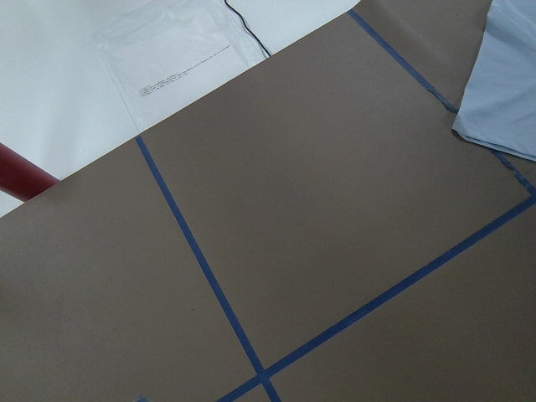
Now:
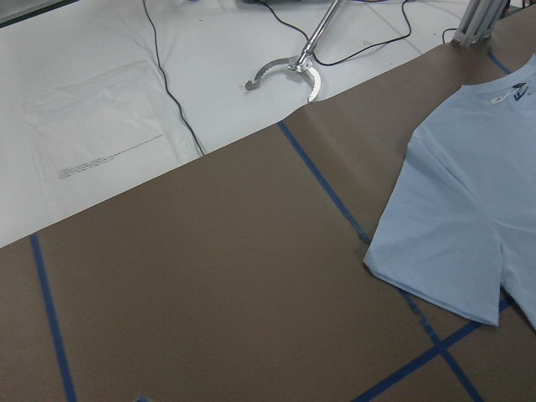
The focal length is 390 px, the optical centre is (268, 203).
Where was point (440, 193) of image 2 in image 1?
[525, 58]
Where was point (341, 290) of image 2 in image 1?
[432, 155]
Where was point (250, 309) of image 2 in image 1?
[347, 180]
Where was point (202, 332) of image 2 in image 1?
[304, 202]
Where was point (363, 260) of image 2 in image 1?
[452, 127]
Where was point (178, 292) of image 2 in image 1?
[277, 172]
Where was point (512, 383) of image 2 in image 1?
out of view
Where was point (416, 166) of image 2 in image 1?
[498, 35]
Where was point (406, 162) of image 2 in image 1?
[486, 32]
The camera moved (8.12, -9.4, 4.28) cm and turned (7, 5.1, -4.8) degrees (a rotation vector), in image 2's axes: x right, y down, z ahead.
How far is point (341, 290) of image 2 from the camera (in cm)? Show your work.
In image 1: (432, 155)
Lens distortion: small
With the camera's turn undone = (432, 155) rotated by (-7, -5.1, 4.8) degrees = (393, 216)
Disparity in y = 216 − 290 = -74 px
Pixels from centre = 216 − 203 = 13 px
Depth = (focal length × move down − pixels from centre × move ahead) / disparity = (390 × (-9.4) − 13 × 4.28) / (-74) = (-3666 − 55.64) / (-74) = -3721.64 / (-74) = 50.3 cm
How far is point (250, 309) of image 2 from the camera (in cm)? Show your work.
In image 1: (347, 180)
Lens distortion: small
With the camera's turn undone = (347, 180) rotated by (-7, -5.1, 4.8) degrees = (311, 233)
Disparity in y = 233 − 309 = -76 px
Pixels from centre = 233 − 203 = 30 px
Depth = (focal length × move down − pixels from centre × move ahead) / disparity = (390 × (-9.4) − 30 × 4.28) / (-76) = (-3666 − 128.4) / (-76) = -3794.4 / (-76) = 49.9 cm
